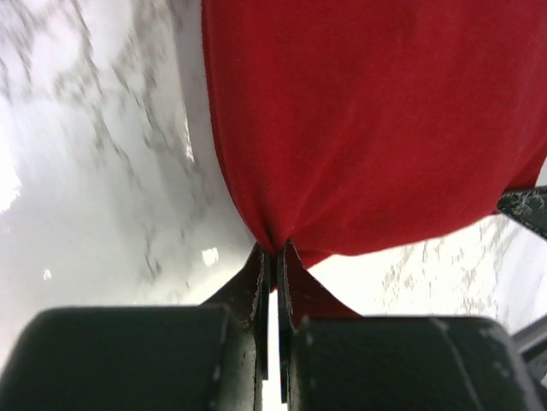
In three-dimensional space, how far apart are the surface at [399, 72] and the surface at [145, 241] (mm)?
131 mm
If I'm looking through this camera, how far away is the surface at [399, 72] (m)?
0.148 m
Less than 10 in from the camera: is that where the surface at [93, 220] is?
yes
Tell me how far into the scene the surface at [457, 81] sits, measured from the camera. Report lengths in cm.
16.6 cm
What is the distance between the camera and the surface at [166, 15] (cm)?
11.0 cm
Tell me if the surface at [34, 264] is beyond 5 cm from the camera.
yes
